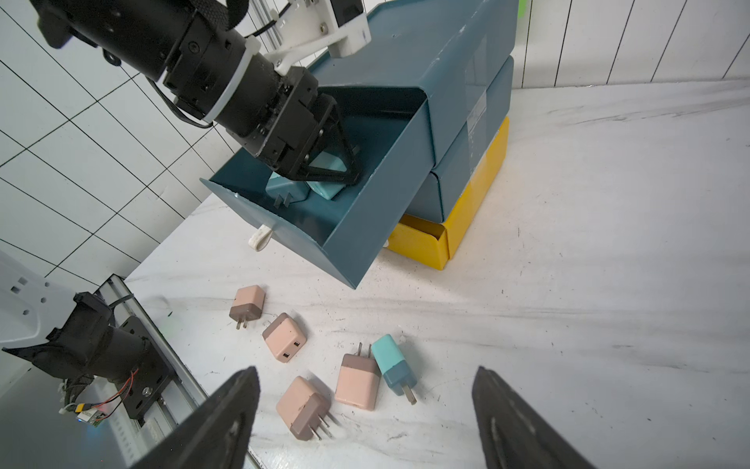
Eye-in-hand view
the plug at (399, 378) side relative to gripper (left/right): right
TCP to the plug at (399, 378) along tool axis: 4 inches
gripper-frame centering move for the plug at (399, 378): 1 inch right, 6 inches down
